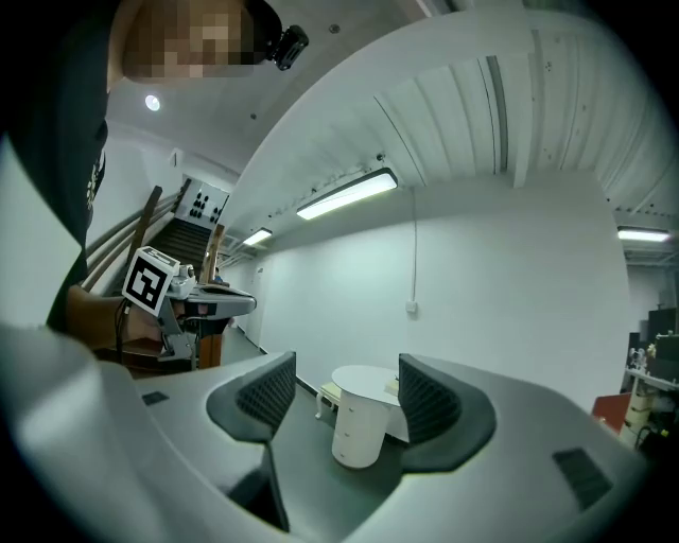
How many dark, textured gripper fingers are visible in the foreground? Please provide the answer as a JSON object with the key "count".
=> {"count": 2}
Where along the depth axis is the point at (x=274, y=345), counting from the camera? (Unit: centimetres) Leave out the unit.
=> 268
Say which is nearer to the lens: the point at (x=296, y=279) or the point at (x=385, y=393).
=> point at (x=385, y=393)
Say how far the point at (x=296, y=279) is from the table at (x=366, y=380). (Unit: centimetres) Leave out the unit.
=> 200
Determine whether the table at (x=366, y=380) or the point at (x=218, y=229) is closer to the camera.
=> table at (x=366, y=380)
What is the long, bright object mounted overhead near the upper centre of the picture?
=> It is a rectangular ceiling light fixture.
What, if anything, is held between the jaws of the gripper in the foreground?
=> The gripper is not holding anything between its jaws.
